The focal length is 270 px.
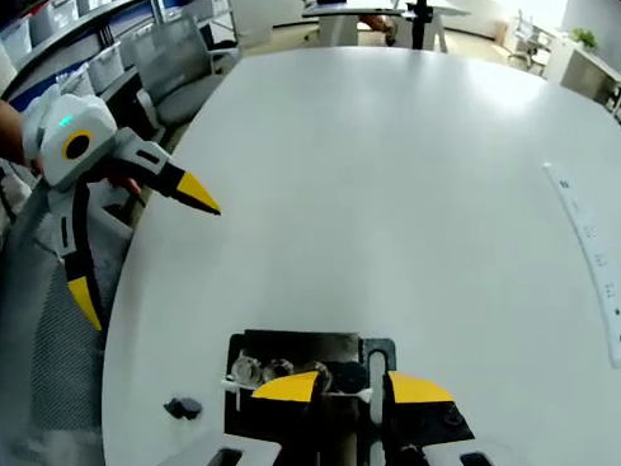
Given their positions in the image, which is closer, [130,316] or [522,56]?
[130,316]

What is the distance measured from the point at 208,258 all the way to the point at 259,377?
5.95 inches

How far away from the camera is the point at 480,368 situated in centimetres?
17.2

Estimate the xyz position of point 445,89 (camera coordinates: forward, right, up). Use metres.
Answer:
(0.414, 0.244, 0.279)

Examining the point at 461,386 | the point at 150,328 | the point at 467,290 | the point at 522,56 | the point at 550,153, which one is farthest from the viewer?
the point at 522,56

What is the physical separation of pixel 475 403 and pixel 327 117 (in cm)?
40.0

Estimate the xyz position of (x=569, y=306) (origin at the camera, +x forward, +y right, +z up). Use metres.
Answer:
(0.176, 0.268, -0.075)

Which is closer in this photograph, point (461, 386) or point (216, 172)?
point (461, 386)

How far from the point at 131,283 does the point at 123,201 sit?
145.3cm

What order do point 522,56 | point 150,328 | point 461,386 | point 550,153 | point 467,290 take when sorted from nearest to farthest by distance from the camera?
point 461,386
point 467,290
point 150,328
point 550,153
point 522,56

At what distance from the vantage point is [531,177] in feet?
0.90

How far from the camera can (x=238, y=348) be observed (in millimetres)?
210

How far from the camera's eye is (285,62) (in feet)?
1.77

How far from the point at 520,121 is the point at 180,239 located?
1.868 ft

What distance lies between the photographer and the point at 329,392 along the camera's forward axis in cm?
14.5

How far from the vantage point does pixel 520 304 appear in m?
0.19

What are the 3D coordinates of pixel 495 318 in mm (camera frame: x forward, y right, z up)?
(192, 165, -76)

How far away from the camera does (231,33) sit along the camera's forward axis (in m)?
2.99

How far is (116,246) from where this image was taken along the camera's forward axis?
29.3cm

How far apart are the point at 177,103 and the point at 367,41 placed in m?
2.67

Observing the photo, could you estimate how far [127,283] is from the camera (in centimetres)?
26.8

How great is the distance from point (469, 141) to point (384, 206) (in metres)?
0.19

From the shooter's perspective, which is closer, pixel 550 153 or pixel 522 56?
pixel 550 153
